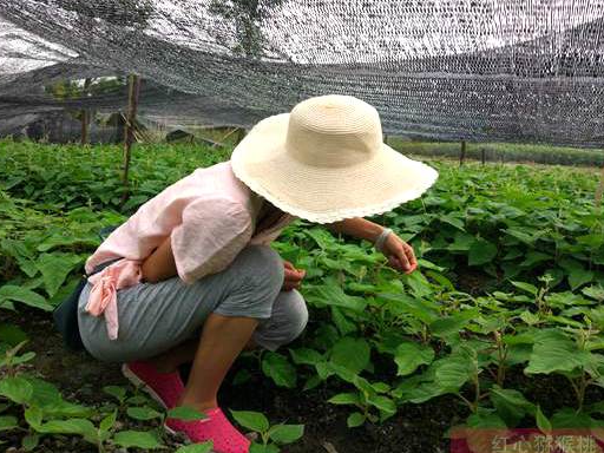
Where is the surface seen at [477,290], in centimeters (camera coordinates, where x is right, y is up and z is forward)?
(86, -32, 288)

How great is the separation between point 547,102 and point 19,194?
364 cm

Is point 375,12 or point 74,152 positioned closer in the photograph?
point 375,12

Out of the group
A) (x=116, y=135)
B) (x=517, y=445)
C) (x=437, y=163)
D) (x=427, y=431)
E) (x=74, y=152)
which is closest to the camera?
(x=517, y=445)

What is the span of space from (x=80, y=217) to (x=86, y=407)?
1.42 metres

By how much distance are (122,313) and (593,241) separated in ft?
7.20

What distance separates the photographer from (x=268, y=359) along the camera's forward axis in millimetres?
1774

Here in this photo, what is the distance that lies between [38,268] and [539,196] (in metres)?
3.08

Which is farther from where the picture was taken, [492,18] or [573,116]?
[573,116]

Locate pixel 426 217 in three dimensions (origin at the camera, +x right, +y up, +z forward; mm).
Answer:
(687, 49, 3241)

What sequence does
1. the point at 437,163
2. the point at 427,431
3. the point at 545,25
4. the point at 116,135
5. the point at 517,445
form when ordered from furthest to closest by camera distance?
the point at 116,135
the point at 437,163
the point at 545,25
the point at 427,431
the point at 517,445

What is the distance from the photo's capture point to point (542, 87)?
2870 millimetres

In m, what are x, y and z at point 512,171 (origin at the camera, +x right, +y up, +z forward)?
(2.51, 0.65, 7.03)

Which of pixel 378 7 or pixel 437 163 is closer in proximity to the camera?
pixel 378 7

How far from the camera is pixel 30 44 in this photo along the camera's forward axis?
4965 millimetres

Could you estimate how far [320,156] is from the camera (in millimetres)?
1360

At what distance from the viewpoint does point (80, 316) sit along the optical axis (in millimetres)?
1568

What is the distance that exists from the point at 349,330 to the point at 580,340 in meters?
0.69

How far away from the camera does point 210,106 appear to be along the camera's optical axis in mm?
6365

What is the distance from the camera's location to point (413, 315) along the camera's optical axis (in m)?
1.81

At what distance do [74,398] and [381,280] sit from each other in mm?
1046

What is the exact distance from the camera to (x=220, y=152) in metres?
8.52

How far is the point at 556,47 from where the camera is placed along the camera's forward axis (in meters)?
2.59
